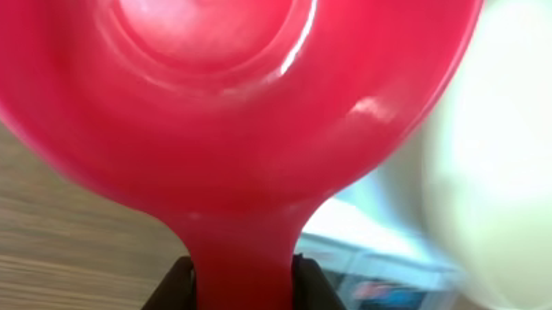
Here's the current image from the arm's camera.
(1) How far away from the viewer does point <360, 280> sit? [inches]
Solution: 10.4 in
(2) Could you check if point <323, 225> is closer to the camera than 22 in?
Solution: Yes
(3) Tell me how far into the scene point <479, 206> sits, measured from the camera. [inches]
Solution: 10.1 in
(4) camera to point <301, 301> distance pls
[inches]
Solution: 3.1 in
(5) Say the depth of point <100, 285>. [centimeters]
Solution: 21.6 cm
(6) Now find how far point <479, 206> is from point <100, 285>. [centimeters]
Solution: 20.6 cm
